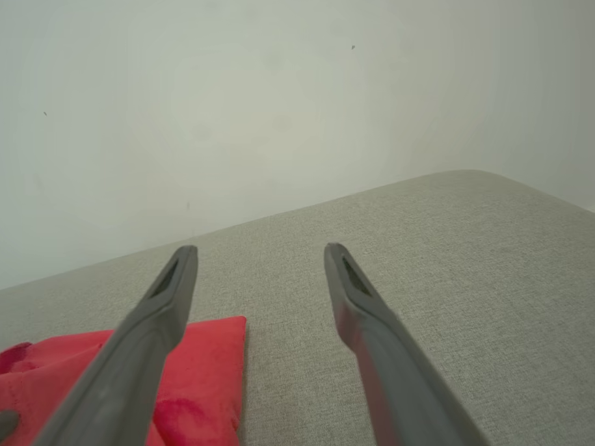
- Camera-to-garment at x=207, y=377 range?
(A) 10.5 centimeters (B) 5.6 centimeters (C) 37.2 centimeters (D) 19.7 centimeters
- (D)
- Which of the spot at x=57, y=134 and the spot at x=227, y=376 is at the front, depth-wise?
(A) the spot at x=57, y=134 (B) the spot at x=227, y=376
- (B)
- What's the distance from my viewpoint to the spot at x=136, y=140?
(A) 34.8 centimeters (B) 58.6 centimeters (C) 20.6 centimeters
- (B)
- closest to cam between the spot at x=594, y=134 and the spot at x=426, y=15?
(A) the spot at x=426, y=15 (B) the spot at x=594, y=134
- (A)
- camera to the spot at x=556, y=225 distance pls
(A) 15.7 centimeters (B) 32.2 centimeters (C) 66.3 centimeters
- (B)
- From the camera, how far is the spot at x=509, y=240?
(A) 31.2 centimeters (B) 18.6 centimeters
- (A)
- How much is the distance from the spot at x=136, y=140 to the garment at x=207, y=377?
(A) 52.4 centimeters (B) 92.0 centimeters
- (A)
- Please compute the straight-line distance between the spot at x=57, y=134 and the spot at x=509, y=240.
(A) 145.3 centimeters (B) 35.3 centimeters (C) 295.0 centimeters (D) 71.6 centimeters
- (D)
